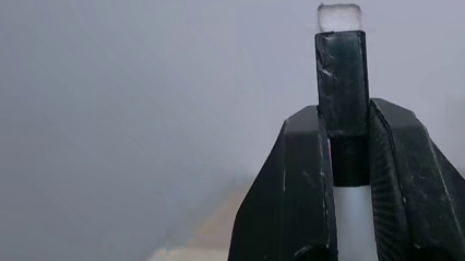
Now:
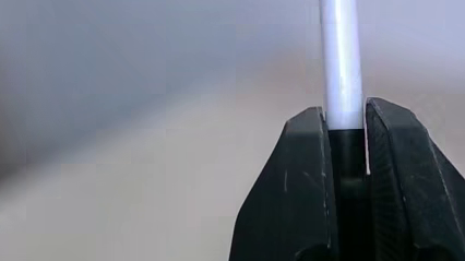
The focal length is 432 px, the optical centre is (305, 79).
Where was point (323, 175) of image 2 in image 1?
on the gripper
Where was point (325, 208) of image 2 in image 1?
on the gripper
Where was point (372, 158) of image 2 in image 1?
on the gripper
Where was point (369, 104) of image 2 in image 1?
on the gripper
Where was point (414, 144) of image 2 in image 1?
on the gripper
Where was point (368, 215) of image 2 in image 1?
on the gripper
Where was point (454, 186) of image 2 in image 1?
on the gripper
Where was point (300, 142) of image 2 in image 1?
on the gripper
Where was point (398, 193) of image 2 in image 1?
on the gripper
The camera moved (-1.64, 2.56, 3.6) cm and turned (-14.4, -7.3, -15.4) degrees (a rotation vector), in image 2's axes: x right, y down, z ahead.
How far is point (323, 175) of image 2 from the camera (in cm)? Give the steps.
Same point in image 1: it moves with the camera, so can't triangulate
Depth by eye ≈ 6.9 cm
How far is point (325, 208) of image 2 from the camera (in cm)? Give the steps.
Same point in image 1: it moves with the camera, so can't triangulate
Depth by eye ≈ 6.3 cm
